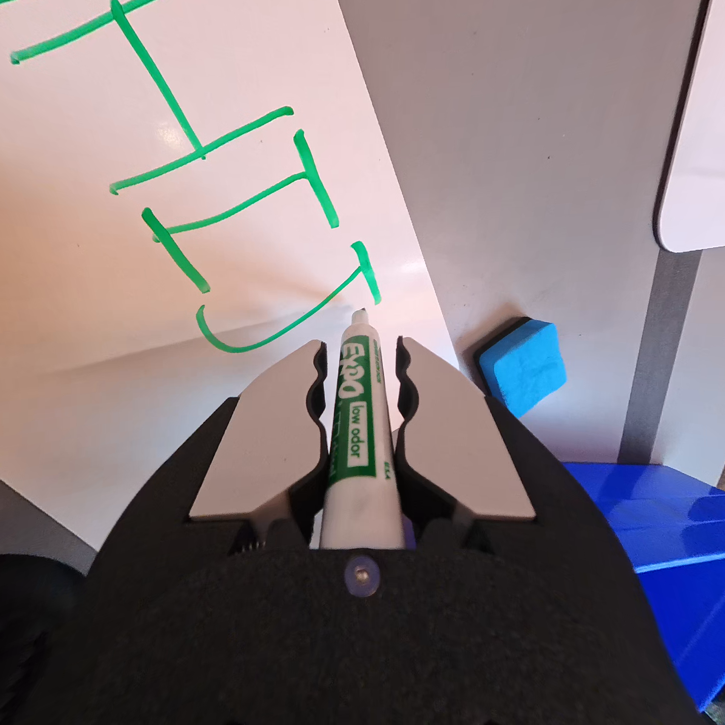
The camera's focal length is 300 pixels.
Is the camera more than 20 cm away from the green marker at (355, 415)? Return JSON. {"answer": false}
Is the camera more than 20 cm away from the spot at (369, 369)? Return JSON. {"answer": false}
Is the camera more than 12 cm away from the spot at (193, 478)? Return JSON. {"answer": false}
